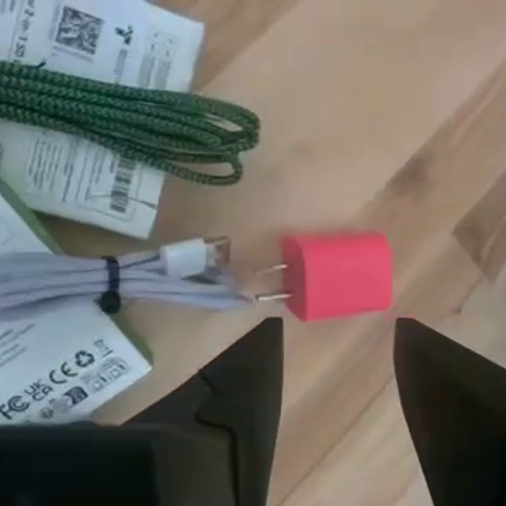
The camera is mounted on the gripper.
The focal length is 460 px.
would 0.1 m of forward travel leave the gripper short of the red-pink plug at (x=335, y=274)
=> no
